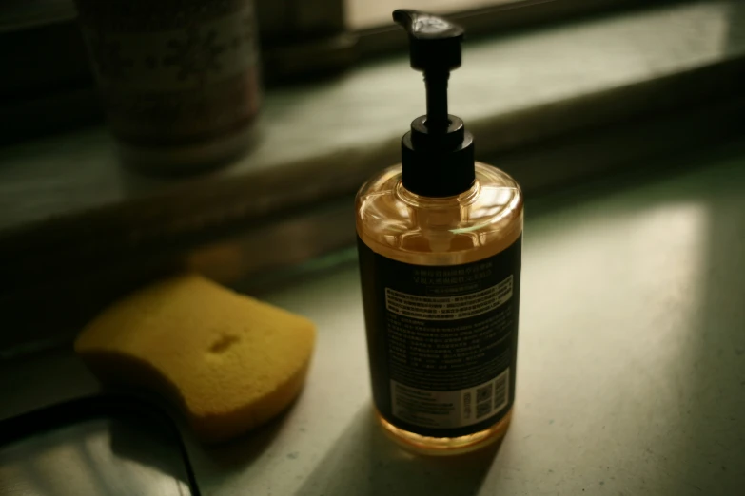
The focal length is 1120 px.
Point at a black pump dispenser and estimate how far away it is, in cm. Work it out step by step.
Position in the image: (435, 129)
Edges: (427, 13), (441, 196)
Span in pixels = √((441 - 427)² + (196 - 13)²) = 184 px
Physical span ≈ 7.3 cm
Distance from the camera = focal length · physical span / span in pixels = 1120 · 7.3 / 184 = 44.4 cm
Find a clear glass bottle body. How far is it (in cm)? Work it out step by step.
Position in the image: (441, 245)
Edges: (439, 200), (447, 450)
Span in pixels = √((447 - 439)² + (450 - 200)²) = 250 px
Physical span ≈ 10.5 cm
Distance from the camera = focal length · physical span / span in pixels = 1120 · 10.5 / 250 = 47.0 cm
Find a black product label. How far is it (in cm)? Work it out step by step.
Position in the image: (441, 340)
Edges: (436, 266), (449, 435)
Span in pixels = √((449 - 436)² + (435 - 266)²) = 169 px
Physical span ≈ 7.2 cm
Distance from the camera = focal length · physical span / span in pixels = 1120 · 7.2 / 169 = 47.7 cm
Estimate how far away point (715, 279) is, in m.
0.588
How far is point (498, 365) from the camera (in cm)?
48.4
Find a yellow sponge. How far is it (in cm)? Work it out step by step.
Position in the image: (203, 352)
Edges: (87, 326), (305, 373)
Span in pixels = √((305 - 87)² + (373 - 326)²) = 223 px
Physical span ≈ 10.4 cm
Distance from the camera = focal length · physical span / span in pixels = 1120 · 10.4 / 223 = 52.2 cm
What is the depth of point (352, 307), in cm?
59.3
